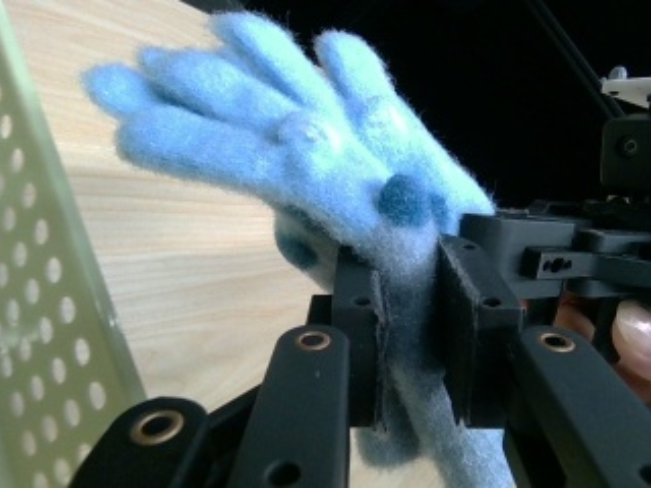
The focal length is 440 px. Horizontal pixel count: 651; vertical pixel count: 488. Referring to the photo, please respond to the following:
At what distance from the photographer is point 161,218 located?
296 millimetres

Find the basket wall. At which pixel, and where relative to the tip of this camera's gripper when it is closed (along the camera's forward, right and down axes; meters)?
(7, 295), offset (0.062, -0.138, 0.012)

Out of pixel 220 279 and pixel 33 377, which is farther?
pixel 220 279

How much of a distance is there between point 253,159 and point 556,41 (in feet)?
4.44

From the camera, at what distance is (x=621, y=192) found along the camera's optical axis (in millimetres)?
191

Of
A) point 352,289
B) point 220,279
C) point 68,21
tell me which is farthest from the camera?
point 68,21

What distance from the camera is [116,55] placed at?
1.143 feet

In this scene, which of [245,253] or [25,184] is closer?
[25,184]

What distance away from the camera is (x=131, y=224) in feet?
0.91

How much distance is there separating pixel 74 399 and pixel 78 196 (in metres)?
0.15

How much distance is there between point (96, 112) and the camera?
11.99 inches

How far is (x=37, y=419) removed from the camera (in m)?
0.16

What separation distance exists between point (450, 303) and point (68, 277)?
12.8 centimetres

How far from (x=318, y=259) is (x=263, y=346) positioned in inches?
7.85

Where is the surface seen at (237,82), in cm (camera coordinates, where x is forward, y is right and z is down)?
(9.5, -1.8, -3.4)

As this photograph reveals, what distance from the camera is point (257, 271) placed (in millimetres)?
334

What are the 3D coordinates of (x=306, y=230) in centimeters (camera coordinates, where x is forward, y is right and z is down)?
(10.8, -0.4, -0.3)

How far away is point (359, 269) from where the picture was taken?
9.3cm
